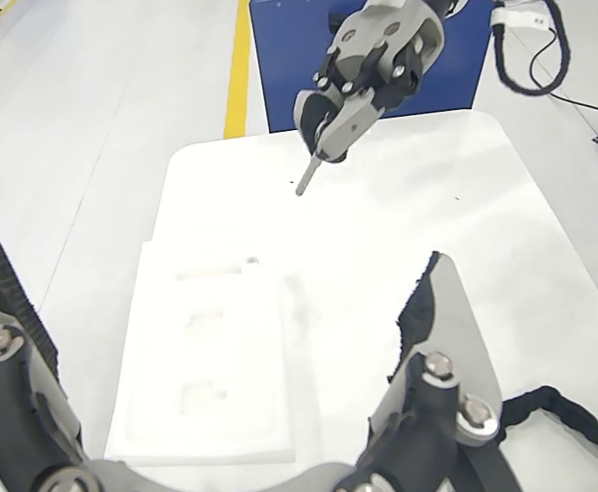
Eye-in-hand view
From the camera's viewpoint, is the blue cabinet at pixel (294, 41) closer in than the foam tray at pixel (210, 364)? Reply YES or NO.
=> NO
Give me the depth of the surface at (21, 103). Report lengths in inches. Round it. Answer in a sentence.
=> Looking through the camera, the surface at (21, 103) is about 84 in away.
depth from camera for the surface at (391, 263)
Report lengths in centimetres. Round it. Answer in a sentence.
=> The camera is separated from the surface at (391, 263) by 58 cm.
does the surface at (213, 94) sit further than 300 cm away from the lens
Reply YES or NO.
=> NO
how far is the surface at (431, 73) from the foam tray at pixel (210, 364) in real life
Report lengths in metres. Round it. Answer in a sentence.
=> The straight-line distance between the foam tray at pixel (210, 364) and the surface at (431, 73) is 0.65 m.
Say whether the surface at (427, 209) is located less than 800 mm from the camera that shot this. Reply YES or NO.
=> YES
